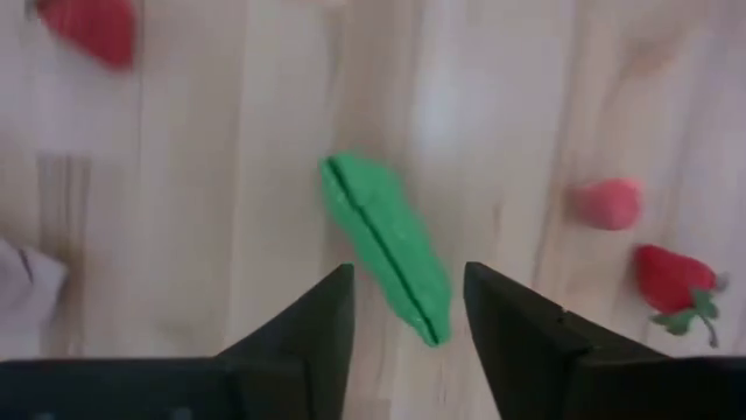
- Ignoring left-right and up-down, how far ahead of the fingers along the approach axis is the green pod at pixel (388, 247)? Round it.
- 5 centimeters.
